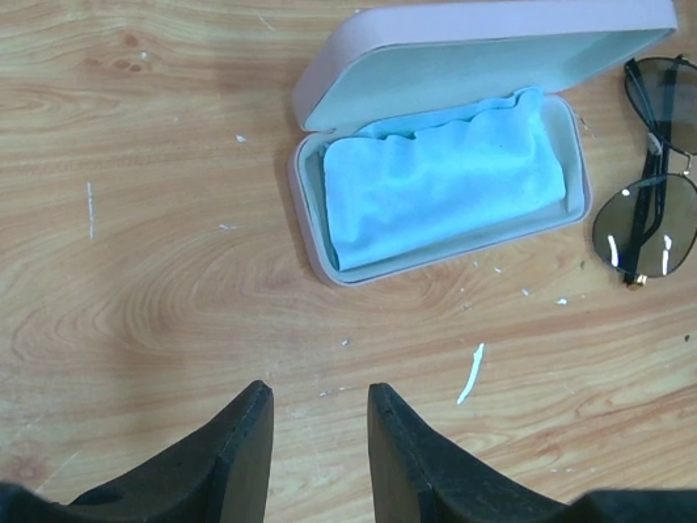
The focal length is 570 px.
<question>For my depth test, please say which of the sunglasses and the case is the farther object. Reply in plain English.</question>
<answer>That's the sunglasses.</answer>
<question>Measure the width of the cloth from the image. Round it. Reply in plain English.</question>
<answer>Roughly 6 cm.</answer>
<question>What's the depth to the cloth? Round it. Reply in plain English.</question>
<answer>The camera is 28 cm from the cloth.</answer>
